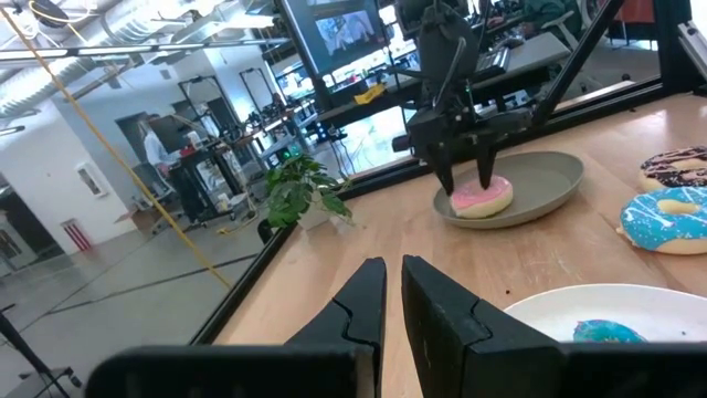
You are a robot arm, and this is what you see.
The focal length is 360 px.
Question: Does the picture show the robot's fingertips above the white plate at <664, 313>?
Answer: yes

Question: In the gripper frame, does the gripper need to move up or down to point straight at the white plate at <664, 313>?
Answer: down

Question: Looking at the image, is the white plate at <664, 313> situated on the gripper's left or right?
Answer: right

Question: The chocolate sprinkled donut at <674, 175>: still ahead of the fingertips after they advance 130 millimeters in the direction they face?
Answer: yes

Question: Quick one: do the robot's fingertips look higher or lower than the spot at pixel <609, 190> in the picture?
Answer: lower

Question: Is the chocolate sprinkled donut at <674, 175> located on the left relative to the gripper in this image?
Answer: no

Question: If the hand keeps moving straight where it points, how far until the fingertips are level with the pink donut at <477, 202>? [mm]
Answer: 334 millimeters

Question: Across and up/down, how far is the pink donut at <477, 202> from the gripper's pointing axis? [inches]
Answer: 5.7 inches right; 3.9 inches down

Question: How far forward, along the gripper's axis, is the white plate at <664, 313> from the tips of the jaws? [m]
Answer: 0.109 meters

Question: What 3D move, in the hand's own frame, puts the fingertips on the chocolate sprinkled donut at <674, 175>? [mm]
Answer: 303 millimeters right; 38 millimeters down; 242 millimeters forward

